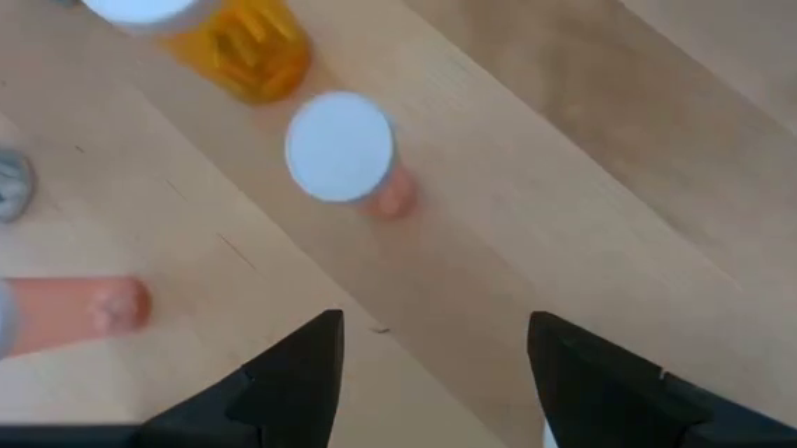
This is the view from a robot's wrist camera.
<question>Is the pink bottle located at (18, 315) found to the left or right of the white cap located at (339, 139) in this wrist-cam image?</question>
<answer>left</answer>
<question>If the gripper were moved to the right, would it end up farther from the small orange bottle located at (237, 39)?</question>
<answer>yes</answer>
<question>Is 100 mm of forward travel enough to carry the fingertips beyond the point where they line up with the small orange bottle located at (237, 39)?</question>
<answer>yes</answer>
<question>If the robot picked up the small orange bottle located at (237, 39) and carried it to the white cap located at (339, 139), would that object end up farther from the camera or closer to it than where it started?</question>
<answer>closer</answer>
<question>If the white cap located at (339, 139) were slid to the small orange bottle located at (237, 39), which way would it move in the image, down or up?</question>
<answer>up</answer>
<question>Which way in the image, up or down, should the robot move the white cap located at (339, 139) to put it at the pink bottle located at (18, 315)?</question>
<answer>down</answer>
